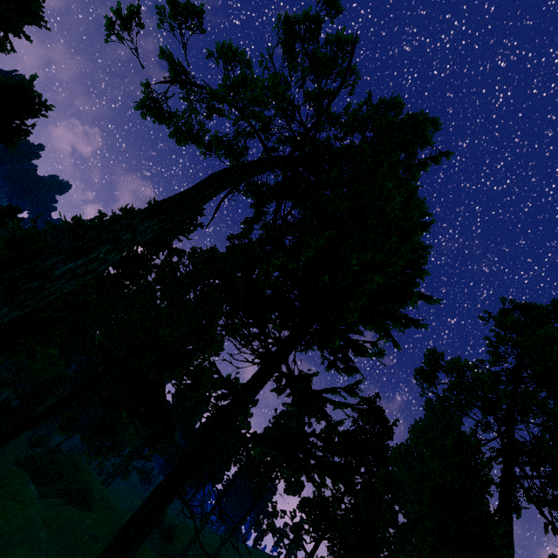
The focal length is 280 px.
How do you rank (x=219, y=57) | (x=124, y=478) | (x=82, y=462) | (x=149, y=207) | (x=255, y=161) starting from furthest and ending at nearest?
(x=124, y=478)
(x=82, y=462)
(x=219, y=57)
(x=255, y=161)
(x=149, y=207)

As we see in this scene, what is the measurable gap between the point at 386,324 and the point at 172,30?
25946mm

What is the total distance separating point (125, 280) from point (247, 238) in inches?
417

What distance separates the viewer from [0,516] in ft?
105

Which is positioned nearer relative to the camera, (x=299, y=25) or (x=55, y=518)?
(x=299, y=25)

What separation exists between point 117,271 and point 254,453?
1472 cm

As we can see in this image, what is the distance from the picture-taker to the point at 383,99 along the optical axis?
36.2 m

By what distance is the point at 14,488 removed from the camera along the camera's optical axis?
3606cm

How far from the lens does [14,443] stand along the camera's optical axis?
2566 inches

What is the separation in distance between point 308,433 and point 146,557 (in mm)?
41044

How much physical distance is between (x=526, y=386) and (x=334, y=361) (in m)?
16.7

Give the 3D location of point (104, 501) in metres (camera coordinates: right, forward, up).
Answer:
(-29.25, 46.69, -37.28)

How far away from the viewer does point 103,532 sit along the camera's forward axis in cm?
4106

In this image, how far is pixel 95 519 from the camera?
42.5 m

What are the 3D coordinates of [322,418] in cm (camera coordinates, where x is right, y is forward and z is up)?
(401, 2592, -1300)

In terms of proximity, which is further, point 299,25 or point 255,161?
point 299,25

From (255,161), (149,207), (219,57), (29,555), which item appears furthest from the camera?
(29,555)

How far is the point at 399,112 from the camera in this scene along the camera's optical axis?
1404 inches

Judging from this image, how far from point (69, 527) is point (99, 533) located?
4.24m

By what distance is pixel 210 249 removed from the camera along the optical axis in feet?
72.4

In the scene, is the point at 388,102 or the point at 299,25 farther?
the point at 388,102

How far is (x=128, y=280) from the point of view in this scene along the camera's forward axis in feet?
57.2

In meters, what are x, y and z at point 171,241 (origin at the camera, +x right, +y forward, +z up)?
(-7.49, 19.41, 2.58)
